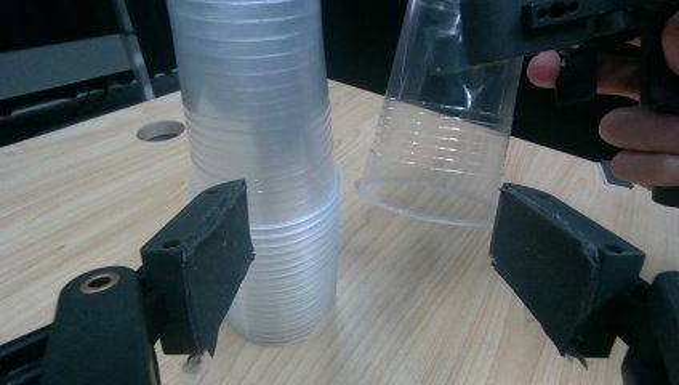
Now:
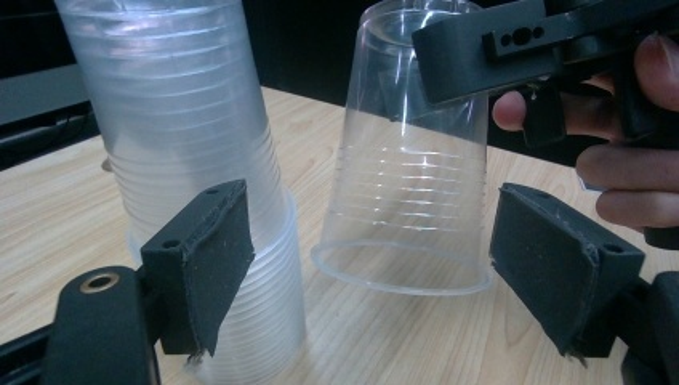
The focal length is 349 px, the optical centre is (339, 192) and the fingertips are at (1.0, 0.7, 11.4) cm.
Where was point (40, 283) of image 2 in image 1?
[88, 238]
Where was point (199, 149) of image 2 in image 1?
[266, 111]
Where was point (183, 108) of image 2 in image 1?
[257, 71]
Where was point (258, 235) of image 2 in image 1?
[307, 198]
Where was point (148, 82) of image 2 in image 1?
[230, 45]
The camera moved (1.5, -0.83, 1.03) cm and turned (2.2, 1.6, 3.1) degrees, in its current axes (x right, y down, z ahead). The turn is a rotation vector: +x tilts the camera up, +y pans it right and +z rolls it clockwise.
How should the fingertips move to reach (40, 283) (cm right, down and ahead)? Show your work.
Same point in image 1: (88, 238)
Lens distortion: small
With the camera's turn undone = (88, 238) rotated by (-2.2, -1.6, -3.1) degrees = (74, 267)
Shift in x = 74 - 40 = 34 px
Pixels from centre = 74 - 339 = -265 px
Depth = (focal length * move right - pixels from centre * move ahead) / shift = (349 * 1.5 - (-265) * 1.03) / 34 = (523.5 - (-272.95)) / 34 = 796.45 / 34 = 23.4 cm
Right of the camera ~ -20.3 cm
Down from the camera ~ 6.1 cm
Offset = (right, down, depth) - fingertips = (-20.3, 6.1, 23.4) - (1.0, 0.7, 11.4) = (-21.3, 5.4, 12.0) cm
If I closed now, would that point be between the fingertips? no
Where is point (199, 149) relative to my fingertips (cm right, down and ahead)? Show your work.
Same point in image 1: (266, 111)
Lens distortion: small
With the camera's turn undone = (266, 111) rotated by (-2.2, -1.6, -3.1) degrees = (252, 129)
Shift in x = 252 - 199 = 53 px
Pixels from centre = 252 - 339 = -87 px
Depth = (focal length * move right - pixels from centre * move ahead) / shift = (349 * 1.5 - (-87) * 1.03) / 53 = (523.5 - (-89.61)) / 53 = 613.11 / 53 = 11.6 cm
Right of the camera = (x - centre x) * depth / focal length = (199 - 339) * 11.6 / 349 = -4.7 cm
Down from the camera = (y - centre y) * depth / focal length = (149 - 192) * 11.6 / 349 = -1.4 cm
Offset = (right, down, depth) - fingertips = (-4.7, -1.4, 11.6) - (1.0, 0.7, 11.4) = (-5.7, -2.1, 0.2) cm
If I closed now, would that point be between the fingertips? no
